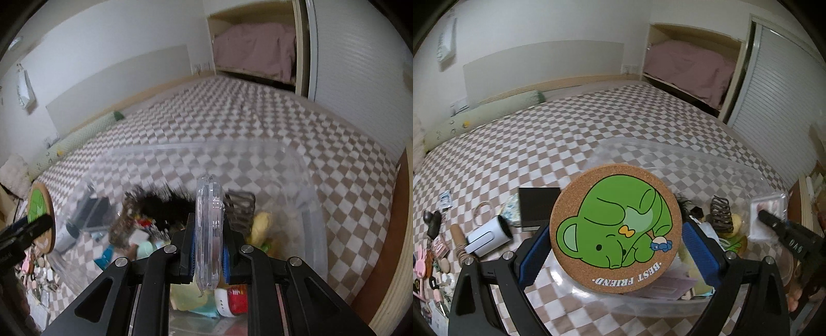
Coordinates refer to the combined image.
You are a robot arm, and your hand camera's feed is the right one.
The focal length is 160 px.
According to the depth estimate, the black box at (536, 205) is 32.6 centimetres from the camera.
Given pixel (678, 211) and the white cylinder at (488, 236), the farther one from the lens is the white cylinder at (488, 236).
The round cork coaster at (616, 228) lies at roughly 10.1 centimetres from the camera.
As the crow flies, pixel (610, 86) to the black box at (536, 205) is 100.8 centimetres.
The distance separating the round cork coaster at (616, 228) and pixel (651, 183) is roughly 3.9 centimetres.
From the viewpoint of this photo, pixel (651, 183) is 10.9 centimetres away.
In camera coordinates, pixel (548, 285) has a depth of 25.1 centimetres.
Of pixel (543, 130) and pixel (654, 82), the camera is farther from pixel (654, 82).
